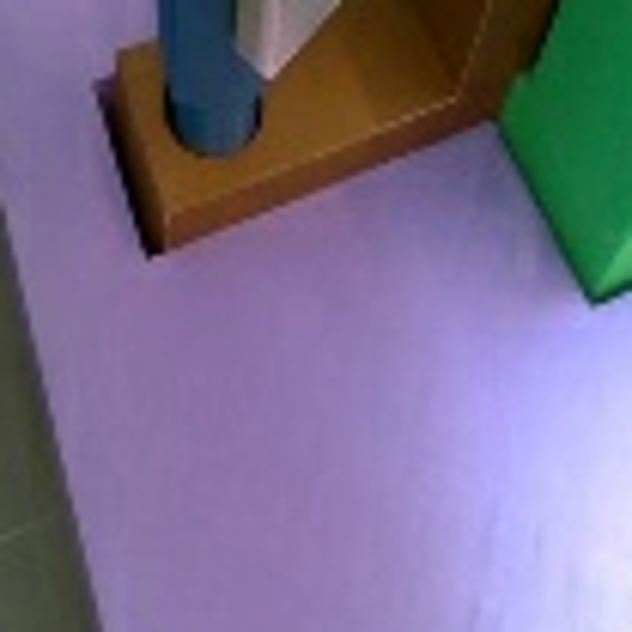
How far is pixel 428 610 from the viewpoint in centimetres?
16.0

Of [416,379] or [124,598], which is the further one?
[416,379]

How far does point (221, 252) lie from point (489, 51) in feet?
0.185

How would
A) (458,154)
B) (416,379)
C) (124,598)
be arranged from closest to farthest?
(124,598)
(416,379)
(458,154)

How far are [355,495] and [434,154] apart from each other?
2.25 inches

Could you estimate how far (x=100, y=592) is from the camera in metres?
0.152

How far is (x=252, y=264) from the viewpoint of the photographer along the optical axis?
0.178 m

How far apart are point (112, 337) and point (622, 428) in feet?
0.292

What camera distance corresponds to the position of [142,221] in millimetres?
188

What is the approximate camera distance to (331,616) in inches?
6.17

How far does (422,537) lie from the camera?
164 millimetres

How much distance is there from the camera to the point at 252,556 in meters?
0.158

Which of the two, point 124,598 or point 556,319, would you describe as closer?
point 124,598

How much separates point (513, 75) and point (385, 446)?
2.39 inches

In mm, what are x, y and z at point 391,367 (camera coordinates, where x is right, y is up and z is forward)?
(13, -6, 175)

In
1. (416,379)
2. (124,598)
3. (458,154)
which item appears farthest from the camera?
(458,154)

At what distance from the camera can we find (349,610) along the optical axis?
6.21 inches

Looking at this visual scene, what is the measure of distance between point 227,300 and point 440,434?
41 millimetres

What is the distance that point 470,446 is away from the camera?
0.564 feet

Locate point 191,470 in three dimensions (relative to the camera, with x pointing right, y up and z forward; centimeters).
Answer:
(-2.1, -1.9, 16.2)

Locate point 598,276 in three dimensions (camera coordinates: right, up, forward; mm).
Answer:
(50, 6, 182)

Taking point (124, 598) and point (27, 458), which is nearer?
point (124, 598)
